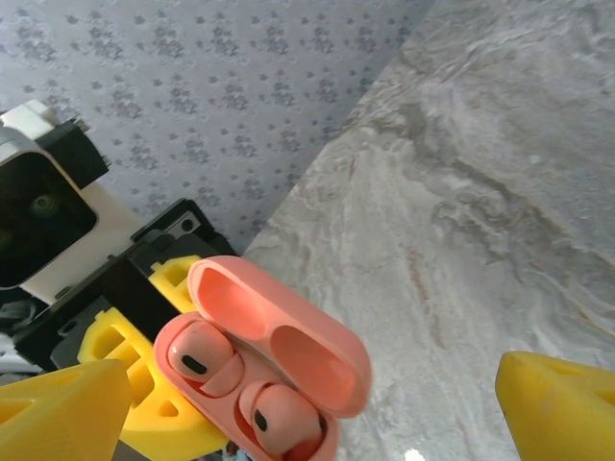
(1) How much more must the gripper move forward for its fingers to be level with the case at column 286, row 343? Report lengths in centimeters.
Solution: 0.6
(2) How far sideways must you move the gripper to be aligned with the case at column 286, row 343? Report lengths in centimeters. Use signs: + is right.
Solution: -0.7
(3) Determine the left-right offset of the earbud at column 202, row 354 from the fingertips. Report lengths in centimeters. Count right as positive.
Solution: -2.8
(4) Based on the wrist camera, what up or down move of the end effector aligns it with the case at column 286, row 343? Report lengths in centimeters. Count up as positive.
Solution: 0.4
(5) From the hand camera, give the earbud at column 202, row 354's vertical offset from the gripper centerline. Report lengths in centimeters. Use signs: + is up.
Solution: 0.2
